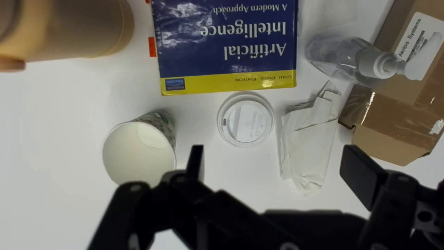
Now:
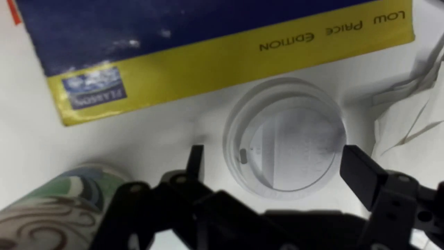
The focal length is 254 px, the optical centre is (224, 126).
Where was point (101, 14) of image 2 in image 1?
[183, 60]
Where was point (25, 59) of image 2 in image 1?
[142, 65]
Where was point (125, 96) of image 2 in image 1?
[184, 88]
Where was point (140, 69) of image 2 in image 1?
[191, 80]
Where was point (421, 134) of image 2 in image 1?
[307, 128]
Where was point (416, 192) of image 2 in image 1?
on the gripper
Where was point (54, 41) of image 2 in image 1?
[165, 66]
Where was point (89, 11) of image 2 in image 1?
[179, 59]
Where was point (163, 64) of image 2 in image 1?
[200, 80]
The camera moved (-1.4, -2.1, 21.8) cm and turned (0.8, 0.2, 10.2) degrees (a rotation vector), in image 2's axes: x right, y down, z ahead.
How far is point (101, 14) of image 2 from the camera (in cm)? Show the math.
In image 1: (183, 60)
Lens distortion: small
With the camera's turn undone = (183, 60) rotated by (-0.8, -0.2, -10.2) degrees = (172, 72)
Parallax in x = 172 - 101 = 71 px
Pixels from centre = 172 - 224 = -52 px
Depth = (focal length * move right - pixels from centre * move ahead) / parallax = (254 * (-1.4) - (-52) * 21.8) / 71 = (-355.6 - (-1133.6)) / 71 = 778 / 71 = 11.0 cm
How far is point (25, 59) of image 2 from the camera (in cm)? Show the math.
In image 1: (142, 65)
Lens distortion: small
With the camera's turn undone = (142, 65) rotated by (-0.8, -0.2, -10.2) degrees = (132, 84)
Parallax in x = 132 - 25 = 107 px
Pixels from centre = 132 - 224 = -92 px
Depth = (focal length * move right - pixels from centre * move ahead) / parallax = (254 * (-1.4) - (-92) * 21.8) / 107 = (-355.6 - (-2005.6)) / 107 = 1650 / 107 = 15.4 cm
